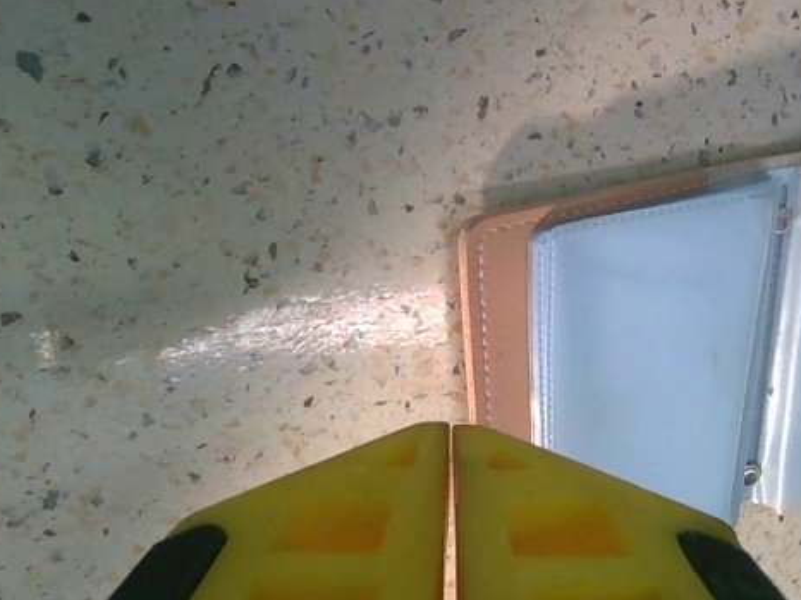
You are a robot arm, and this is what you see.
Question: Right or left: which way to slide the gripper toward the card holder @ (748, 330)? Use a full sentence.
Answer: Compared with the jaws, the card holder @ (748, 330) is off to the right.

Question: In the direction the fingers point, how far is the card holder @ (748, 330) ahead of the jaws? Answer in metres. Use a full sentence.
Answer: The approach-axis offset between the TCP and the card holder @ (748, 330) is 0.06 metres.

